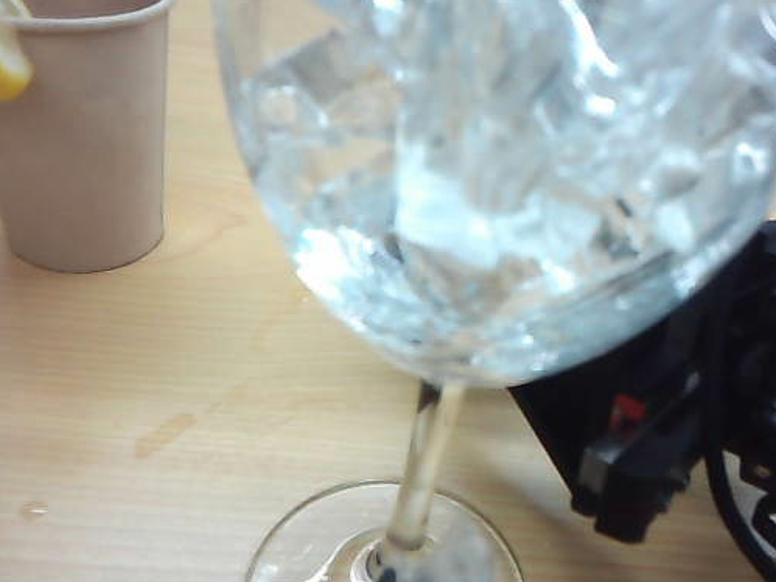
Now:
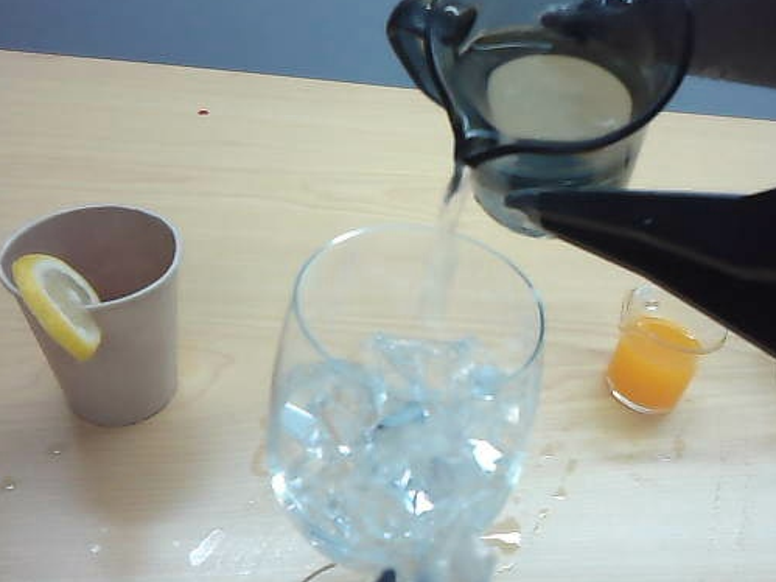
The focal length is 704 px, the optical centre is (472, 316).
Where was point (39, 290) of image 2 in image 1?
out of view
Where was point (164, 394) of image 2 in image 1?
[142, 241]
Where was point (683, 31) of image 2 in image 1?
out of view
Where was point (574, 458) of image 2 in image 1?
hidden
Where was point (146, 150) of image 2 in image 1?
[176, 13]
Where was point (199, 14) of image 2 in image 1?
out of view
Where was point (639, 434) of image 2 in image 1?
out of view
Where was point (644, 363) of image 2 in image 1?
out of view
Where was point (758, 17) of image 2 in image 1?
out of view
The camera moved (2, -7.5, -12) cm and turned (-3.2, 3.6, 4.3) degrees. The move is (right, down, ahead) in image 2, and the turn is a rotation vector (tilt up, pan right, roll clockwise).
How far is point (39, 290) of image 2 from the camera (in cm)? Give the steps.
Match in image 1: out of view, so can't triangulate
Depth: about 27.4 cm
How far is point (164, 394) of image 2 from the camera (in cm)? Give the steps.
Match in image 1: (142, 241)
Lens distortion: small
With the camera's turn undone = (142, 241) rotated by (3.2, -3.6, -4.3) degrees = (77, 226)
Disparity in y = 226 - 394 = -168 px
Pixels from centre = 226 - 316 = -90 px
Depth = (focal length * move down - pixels from centre * move ahead) / disparity = (704 * (-7.5) - (-90) * (-12)) / (-168) = (-5280 - 1080) / (-168) = -6360 / (-168) = 37.9 cm
